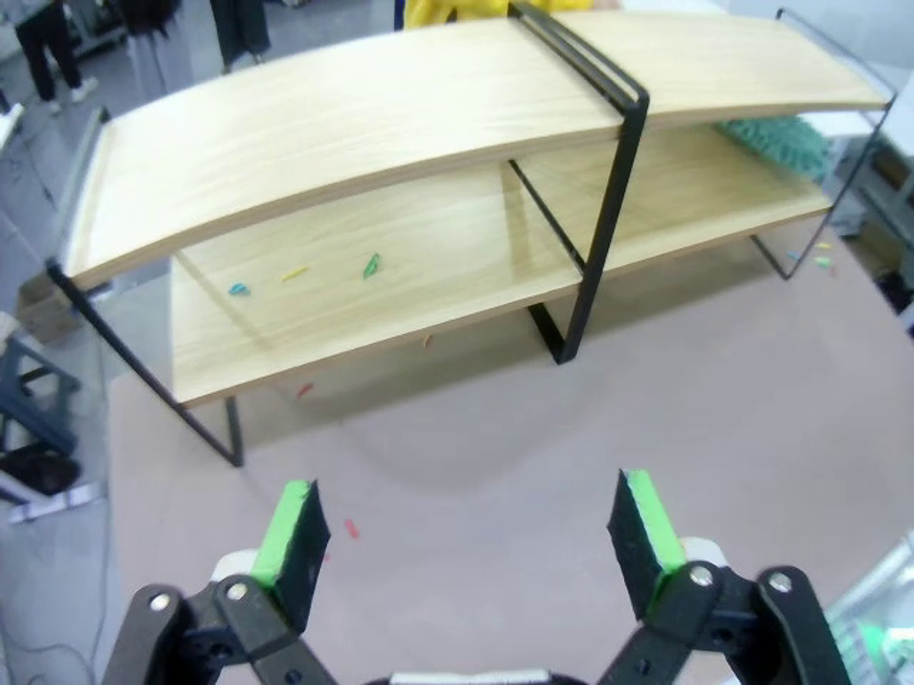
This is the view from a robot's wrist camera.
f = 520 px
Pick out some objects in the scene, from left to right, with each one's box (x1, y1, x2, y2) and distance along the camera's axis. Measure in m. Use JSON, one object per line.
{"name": "dark blue stool", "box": [0, 337, 81, 495], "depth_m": 1.276}
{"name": "cardboard box", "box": [16, 274, 79, 344], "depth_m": 1.496}
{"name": "wooden shelf", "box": [66, 11, 884, 288], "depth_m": 0.321}
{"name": "wooden shelf", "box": [171, 127, 828, 405], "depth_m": 0.499}
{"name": "cardboard box", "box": [845, 223, 904, 278], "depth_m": 1.727}

